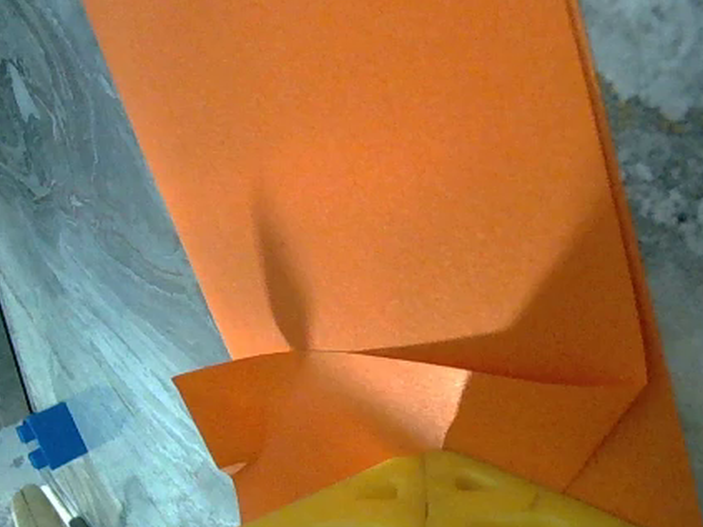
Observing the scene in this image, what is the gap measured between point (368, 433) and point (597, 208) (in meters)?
0.061

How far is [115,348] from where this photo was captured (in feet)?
0.760

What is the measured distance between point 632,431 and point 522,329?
0.59 inches

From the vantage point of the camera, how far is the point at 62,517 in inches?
24.95

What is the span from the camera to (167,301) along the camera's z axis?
168 millimetres

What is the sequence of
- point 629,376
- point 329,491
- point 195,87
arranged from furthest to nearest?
point 195,87 > point 329,491 > point 629,376

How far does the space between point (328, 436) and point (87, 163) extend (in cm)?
10.7

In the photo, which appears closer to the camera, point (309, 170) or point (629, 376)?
point (629, 376)

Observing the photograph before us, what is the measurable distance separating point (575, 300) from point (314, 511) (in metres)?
0.038

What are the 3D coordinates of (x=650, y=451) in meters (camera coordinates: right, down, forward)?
(0.030, 0.019, 0.062)

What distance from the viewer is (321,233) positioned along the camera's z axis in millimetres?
95

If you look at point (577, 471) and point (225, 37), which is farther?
point (225, 37)

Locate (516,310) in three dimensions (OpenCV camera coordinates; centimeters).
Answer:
(1.8, 0.5, 6.9)

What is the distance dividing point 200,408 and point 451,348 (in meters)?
0.065

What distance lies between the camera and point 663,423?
0.195 ft

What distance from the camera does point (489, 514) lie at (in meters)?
0.072

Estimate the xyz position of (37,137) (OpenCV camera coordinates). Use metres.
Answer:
(-0.097, -0.039, 0.210)

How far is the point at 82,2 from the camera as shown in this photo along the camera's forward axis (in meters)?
0.137

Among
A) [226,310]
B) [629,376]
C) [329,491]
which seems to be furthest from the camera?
[226,310]

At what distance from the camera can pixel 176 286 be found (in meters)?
0.158

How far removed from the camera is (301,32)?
0.269 feet

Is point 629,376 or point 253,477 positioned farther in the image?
point 253,477

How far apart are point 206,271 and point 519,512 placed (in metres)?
0.084
